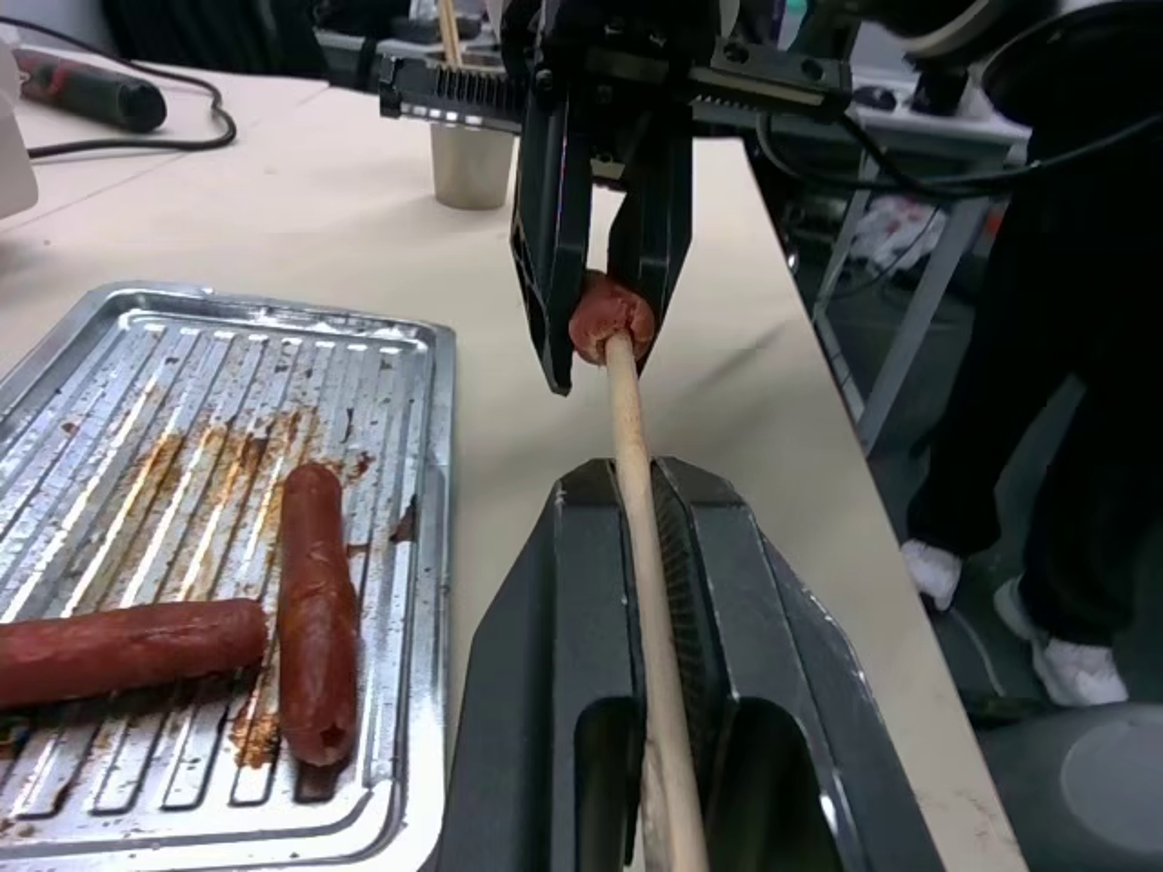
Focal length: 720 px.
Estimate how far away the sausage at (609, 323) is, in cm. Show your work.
Physical size ≈ 1.7 cm
Edge pixels: (574, 309), (653, 341)
Size in the image = √((653 − 574)² + (341 − 309)²) = 85 px
Depth = focal length × physical size / size in the image = 720 × 1.7 / 85 = 14.4 cm
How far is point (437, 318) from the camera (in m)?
0.321
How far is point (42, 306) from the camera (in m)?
0.293
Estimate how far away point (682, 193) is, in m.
0.170
